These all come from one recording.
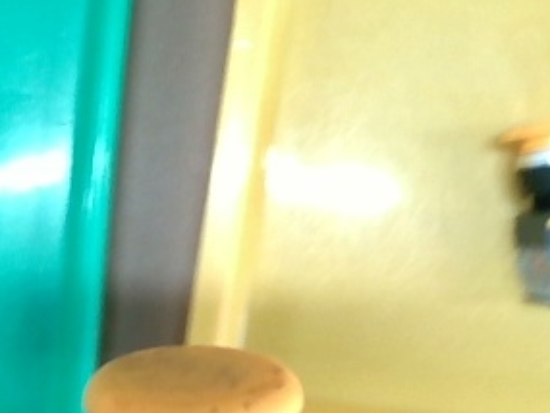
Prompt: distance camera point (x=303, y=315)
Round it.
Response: approx. 33 centimeters

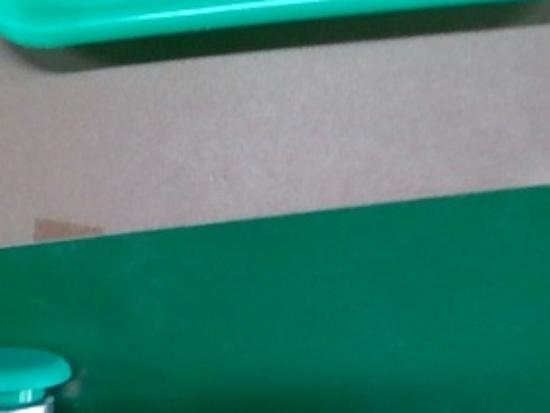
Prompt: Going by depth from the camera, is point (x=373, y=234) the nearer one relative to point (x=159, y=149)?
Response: yes

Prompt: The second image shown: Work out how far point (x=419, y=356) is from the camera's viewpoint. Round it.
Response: approx. 23 centimeters

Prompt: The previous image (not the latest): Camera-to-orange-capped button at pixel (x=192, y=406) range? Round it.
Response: approx. 12 centimeters

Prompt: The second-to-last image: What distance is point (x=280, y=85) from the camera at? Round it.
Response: approx. 33 centimeters

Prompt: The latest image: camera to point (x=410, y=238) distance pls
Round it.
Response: approx. 23 centimeters

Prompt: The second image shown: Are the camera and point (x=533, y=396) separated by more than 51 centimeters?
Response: no

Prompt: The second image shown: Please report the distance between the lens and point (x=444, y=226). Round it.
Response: approx. 23 centimeters

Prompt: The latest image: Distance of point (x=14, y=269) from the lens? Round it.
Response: approx. 23 centimeters

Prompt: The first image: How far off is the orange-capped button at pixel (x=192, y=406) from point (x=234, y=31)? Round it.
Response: approx. 22 centimeters

